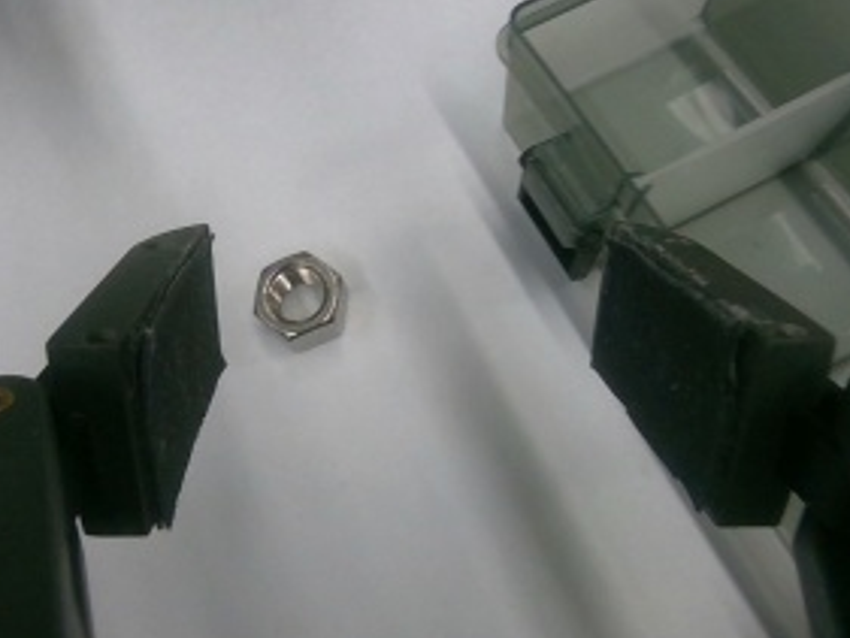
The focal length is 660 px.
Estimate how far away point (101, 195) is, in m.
0.192
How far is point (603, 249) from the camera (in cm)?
16.1
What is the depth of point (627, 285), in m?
0.094
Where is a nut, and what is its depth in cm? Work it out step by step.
Position in the image: (304, 285)
Edge pixels: (269, 266), (337, 334)
Size in pixels = √((337 − 269)² + (334 − 266)²) = 96 px
True size ≈ 2.4 cm
Depth = focal length × true size ÷ size in pixels = 660 × 2.4 ÷ 96 = 16.5 cm
